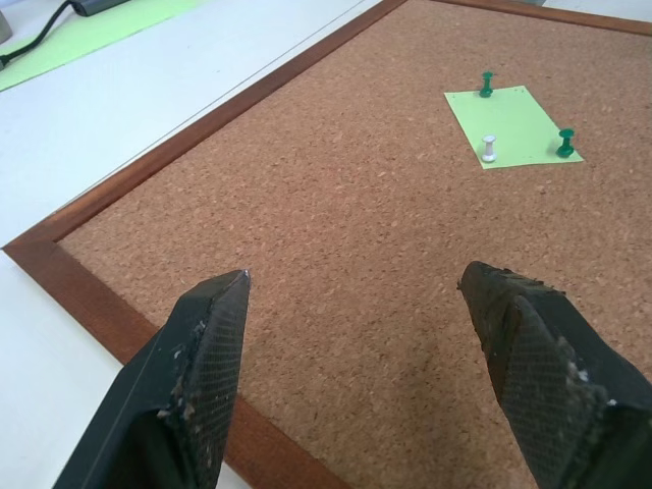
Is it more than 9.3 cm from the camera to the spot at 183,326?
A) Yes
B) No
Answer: B)
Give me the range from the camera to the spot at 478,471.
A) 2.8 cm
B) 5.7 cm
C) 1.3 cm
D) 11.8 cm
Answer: D)
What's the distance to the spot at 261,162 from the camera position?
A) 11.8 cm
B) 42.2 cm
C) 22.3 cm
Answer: C)
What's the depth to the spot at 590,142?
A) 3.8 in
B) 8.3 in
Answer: B)
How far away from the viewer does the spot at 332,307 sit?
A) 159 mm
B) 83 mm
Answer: A)
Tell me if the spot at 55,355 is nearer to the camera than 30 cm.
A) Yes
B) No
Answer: A)
